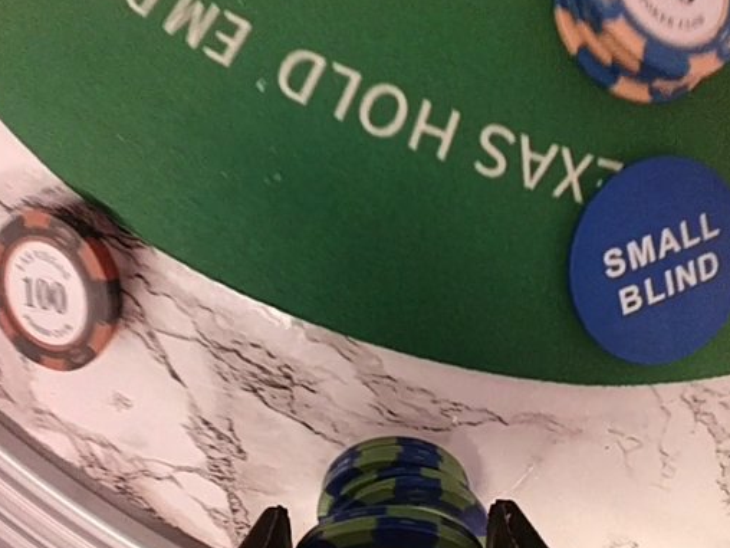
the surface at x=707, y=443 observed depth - 4.5 in
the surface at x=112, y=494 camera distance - 5.2 in
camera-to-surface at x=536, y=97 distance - 3.7 in
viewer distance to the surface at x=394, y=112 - 3.8 in
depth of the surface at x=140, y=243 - 4.3 in
